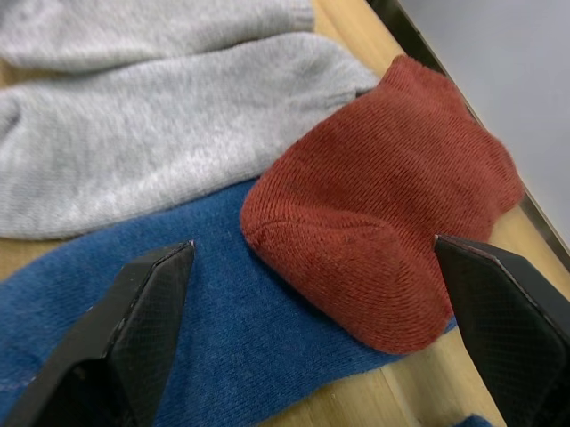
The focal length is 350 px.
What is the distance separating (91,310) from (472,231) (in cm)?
14.0

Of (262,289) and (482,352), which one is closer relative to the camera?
(482,352)

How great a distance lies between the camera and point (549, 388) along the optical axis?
0.200ft

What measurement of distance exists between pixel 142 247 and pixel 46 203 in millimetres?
41

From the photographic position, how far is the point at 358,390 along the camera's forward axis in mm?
124

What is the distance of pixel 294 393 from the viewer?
0.109 m

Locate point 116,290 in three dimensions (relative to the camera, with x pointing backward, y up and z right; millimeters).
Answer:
(-70, -16, -34)

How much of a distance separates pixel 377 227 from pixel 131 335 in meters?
0.090

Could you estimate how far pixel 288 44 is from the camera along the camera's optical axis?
18.7 cm

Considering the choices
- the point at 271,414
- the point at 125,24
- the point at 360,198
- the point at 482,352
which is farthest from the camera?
the point at 125,24

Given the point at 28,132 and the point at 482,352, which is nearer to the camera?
the point at 482,352

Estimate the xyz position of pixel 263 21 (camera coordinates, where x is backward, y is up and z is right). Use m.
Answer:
(-0.188, 0.104, -0.012)

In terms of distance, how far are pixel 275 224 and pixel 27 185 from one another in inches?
3.50

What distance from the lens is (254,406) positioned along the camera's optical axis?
10.3 centimetres

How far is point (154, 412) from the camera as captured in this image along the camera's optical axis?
7.3 cm

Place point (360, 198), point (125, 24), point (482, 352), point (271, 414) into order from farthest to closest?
point (125, 24), point (360, 198), point (271, 414), point (482, 352)

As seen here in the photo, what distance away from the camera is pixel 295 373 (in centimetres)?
11.1

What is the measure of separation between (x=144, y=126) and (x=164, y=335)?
0.331ft

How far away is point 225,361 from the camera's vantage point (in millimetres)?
106

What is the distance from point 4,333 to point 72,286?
19mm

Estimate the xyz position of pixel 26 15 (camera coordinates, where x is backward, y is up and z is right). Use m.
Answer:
(-0.149, 0.085, -0.112)

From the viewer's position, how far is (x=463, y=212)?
0.145 metres

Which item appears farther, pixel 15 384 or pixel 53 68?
pixel 53 68
